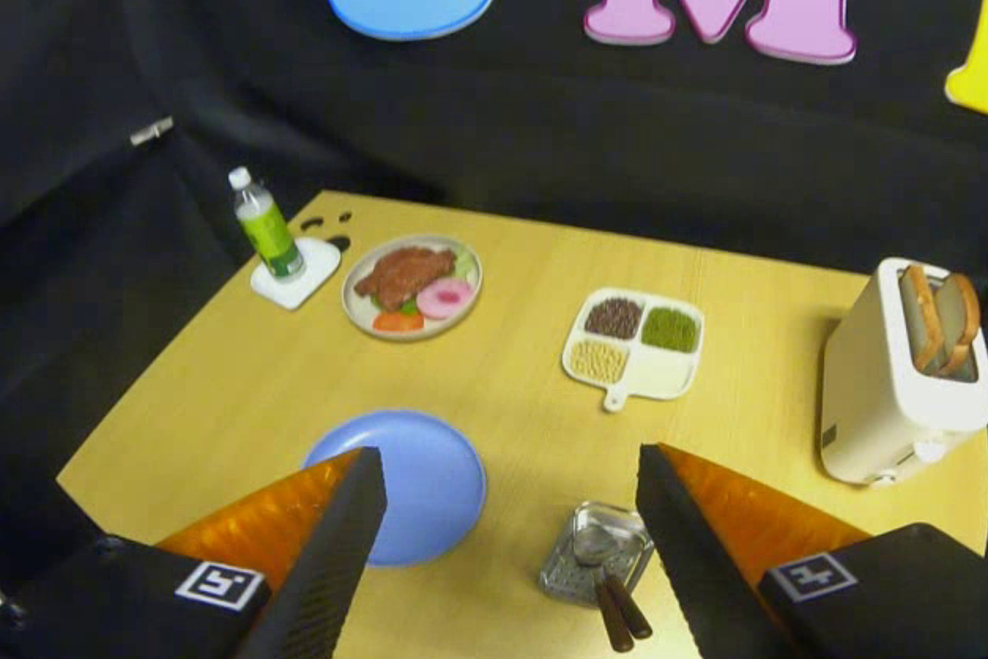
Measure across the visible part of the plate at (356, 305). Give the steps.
Real size ~ 20.1 cm
Edges: (346, 311), (479, 266)
Size in pixels = sqrt((479 - 346)**2 + (311 - 266)**2) = 140 px
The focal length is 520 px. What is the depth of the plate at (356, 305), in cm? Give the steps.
Depth = focal length * real size / size in pixels = 520 * 20.1 / 140 = 74.7 cm
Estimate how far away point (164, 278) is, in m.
0.960
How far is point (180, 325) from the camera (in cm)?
101.2
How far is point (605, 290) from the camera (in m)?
0.682
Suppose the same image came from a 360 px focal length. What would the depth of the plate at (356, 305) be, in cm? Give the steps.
Depth = focal length * real size / size in pixels = 360 * 20.1 / 140 = 51.7 cm
